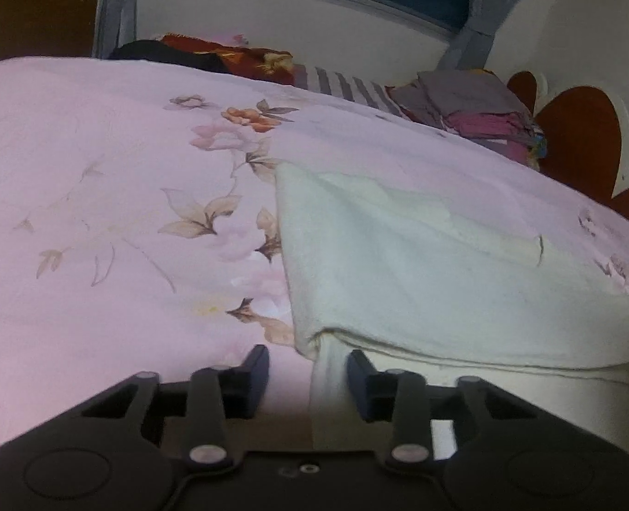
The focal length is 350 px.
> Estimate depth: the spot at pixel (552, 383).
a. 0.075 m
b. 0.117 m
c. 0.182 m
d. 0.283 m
c
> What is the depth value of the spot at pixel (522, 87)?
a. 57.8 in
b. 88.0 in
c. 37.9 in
a
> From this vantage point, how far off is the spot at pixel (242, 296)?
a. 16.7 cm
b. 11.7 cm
a
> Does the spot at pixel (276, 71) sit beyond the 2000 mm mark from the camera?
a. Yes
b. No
b
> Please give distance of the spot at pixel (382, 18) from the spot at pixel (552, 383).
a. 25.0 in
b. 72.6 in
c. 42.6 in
b
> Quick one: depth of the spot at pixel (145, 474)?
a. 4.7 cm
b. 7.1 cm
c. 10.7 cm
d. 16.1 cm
a
